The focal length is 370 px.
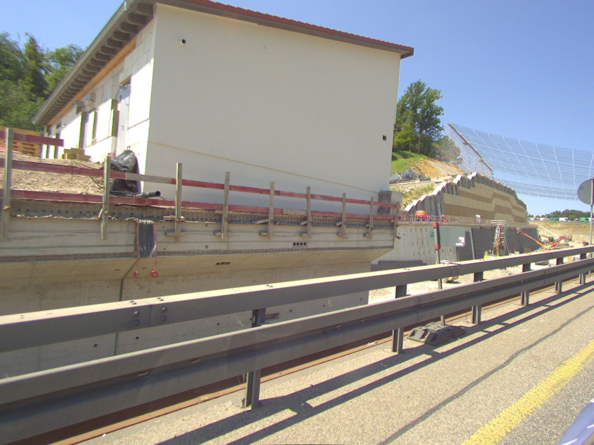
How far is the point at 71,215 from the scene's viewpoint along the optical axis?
25.1 feet

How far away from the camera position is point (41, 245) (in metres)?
7.36

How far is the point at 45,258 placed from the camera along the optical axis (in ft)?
24.3

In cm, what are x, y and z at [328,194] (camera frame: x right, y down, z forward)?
(115, -96, 1325)

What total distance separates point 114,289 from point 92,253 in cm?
165

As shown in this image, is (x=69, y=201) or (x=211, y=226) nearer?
(x=69, y=201)

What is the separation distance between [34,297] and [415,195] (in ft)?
244

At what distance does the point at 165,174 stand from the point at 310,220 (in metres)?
4.52

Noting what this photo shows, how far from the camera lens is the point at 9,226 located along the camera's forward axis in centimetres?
702

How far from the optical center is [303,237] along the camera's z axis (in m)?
11.8

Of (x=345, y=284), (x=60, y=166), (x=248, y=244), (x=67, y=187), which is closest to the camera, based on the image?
(x=60, y=166)

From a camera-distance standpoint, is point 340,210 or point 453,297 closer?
point 340,210

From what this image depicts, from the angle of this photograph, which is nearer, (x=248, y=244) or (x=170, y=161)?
(x=170, y=161)

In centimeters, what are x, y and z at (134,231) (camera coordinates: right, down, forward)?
(-366, 20, 842)

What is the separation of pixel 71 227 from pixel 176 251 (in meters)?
2.27

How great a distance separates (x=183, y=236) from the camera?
921 cm

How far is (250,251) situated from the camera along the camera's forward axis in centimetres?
1049

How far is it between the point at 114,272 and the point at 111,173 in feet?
7.57

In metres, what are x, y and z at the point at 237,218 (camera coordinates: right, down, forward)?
(-1.64, -0.10, 10.22)

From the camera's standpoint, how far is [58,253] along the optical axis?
754 cm

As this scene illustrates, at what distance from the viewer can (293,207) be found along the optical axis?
1227cm

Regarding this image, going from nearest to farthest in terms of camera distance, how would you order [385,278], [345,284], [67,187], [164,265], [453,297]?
[67,187], [164,265], [345,284], [453,297], [385,278]

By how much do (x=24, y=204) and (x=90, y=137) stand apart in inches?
292
